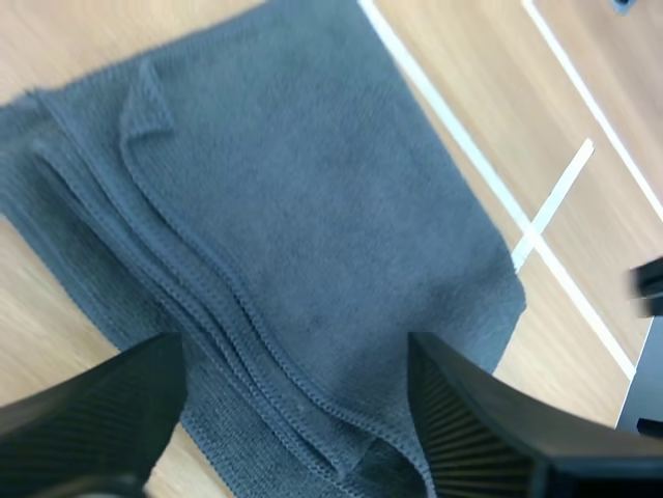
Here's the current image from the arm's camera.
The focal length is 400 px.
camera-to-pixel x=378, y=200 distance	186 mm
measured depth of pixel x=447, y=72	266 mm
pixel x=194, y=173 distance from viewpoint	143 mm
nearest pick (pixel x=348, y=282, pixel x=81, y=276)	Pixel x=81, y=276
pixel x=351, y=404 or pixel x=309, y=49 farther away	Pixel x=309, y=49
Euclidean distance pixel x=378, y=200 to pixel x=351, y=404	89 mm
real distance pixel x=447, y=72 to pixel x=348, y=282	177 mm
